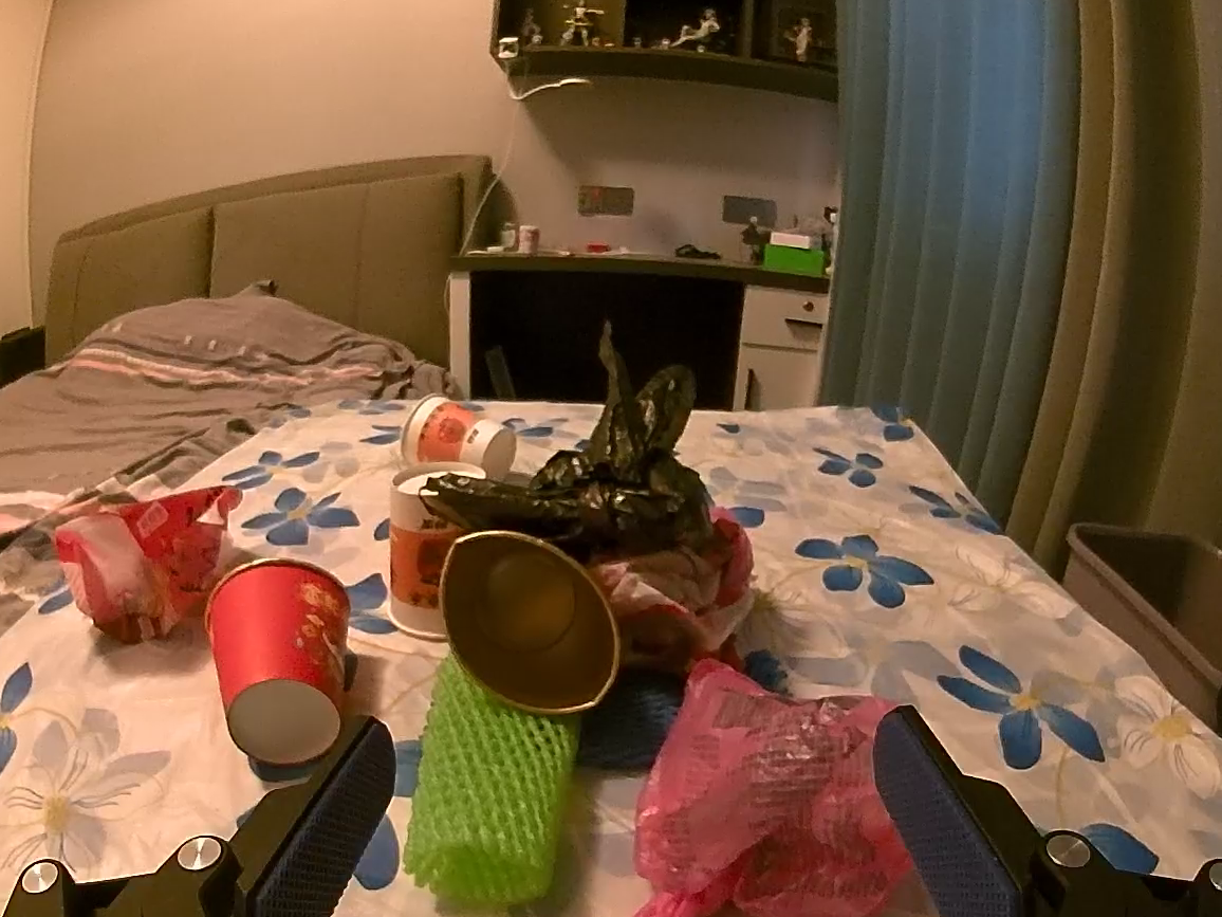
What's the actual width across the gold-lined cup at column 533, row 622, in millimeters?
82 mm

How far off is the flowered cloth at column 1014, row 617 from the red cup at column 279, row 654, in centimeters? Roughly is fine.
44 cm

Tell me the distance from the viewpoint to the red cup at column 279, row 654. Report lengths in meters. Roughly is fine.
0.24 m

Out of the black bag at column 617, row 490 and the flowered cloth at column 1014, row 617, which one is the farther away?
the flowered cloth

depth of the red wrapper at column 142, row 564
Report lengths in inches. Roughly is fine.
11 in

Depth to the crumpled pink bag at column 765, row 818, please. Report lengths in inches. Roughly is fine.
7 in

